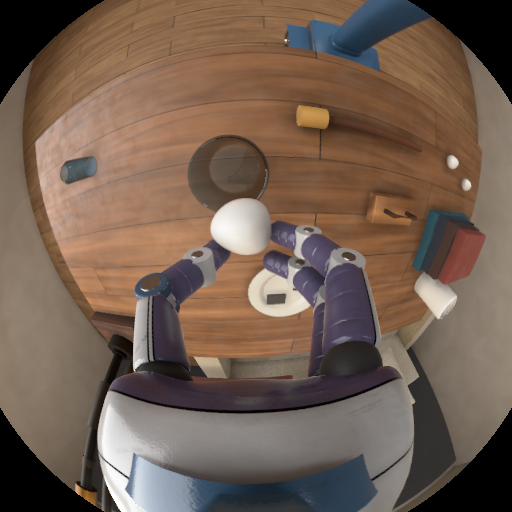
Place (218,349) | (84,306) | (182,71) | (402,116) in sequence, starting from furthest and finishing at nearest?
1. (84,306)
2. (218,349)
3. (402,116)
4. (182,71)

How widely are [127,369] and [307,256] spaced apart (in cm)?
61.1

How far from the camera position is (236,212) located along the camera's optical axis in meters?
0.10

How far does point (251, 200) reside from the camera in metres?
0.10

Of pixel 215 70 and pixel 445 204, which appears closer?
pixel 215 70

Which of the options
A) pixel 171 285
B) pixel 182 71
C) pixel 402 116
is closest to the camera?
pixel 171 285

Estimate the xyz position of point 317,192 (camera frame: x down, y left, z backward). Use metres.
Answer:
(-0.113, -0.109, -0.292)

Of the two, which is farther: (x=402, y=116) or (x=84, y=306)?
(x=84, y=306)

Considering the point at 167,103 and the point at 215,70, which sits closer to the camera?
the point at 215,70

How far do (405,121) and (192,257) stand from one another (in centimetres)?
45.7

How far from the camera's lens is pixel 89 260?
34.0 cm

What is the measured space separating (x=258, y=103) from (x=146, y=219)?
0.29m

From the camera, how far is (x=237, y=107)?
8.36 inches

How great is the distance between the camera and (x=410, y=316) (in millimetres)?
554

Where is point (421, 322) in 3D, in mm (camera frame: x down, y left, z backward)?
(594, -1479, -1035)

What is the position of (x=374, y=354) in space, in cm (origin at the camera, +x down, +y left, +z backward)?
(2.6, -3.1, -3.5)

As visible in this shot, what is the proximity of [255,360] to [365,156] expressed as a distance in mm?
1517

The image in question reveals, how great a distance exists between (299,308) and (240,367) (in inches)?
46.65

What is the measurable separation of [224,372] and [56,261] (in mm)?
2258

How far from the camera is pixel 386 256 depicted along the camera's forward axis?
373 mm

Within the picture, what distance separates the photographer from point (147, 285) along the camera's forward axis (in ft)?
0.25

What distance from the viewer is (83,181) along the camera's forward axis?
0.778 ft

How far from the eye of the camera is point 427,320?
0.97 m
